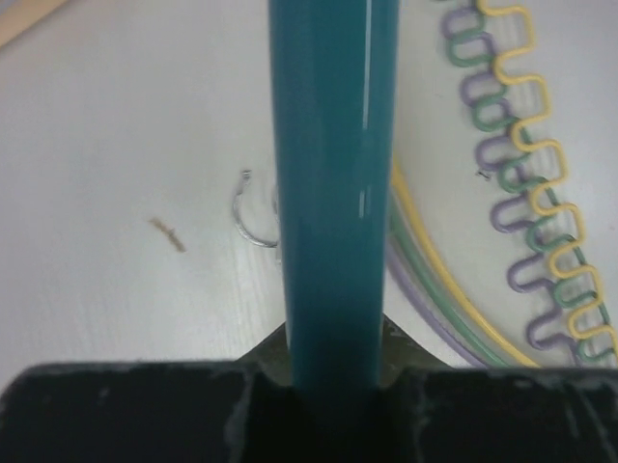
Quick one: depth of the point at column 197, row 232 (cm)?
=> 28.7 cm
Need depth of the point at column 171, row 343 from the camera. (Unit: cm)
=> 29.1 cm
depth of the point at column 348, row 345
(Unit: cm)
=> 6.4 cm
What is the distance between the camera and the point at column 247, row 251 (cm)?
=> 29.0 cm
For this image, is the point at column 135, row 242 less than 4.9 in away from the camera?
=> No
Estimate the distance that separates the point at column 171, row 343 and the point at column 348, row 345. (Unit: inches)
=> 10.0 in
